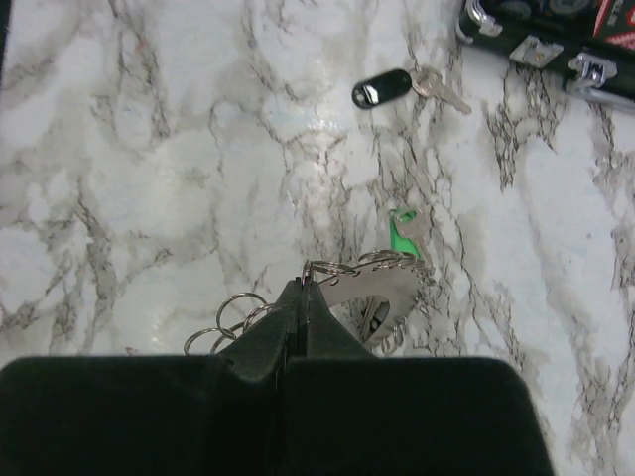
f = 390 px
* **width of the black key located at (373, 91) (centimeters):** 2.1
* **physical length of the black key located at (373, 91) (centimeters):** 4.9
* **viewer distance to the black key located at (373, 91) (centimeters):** 29.8
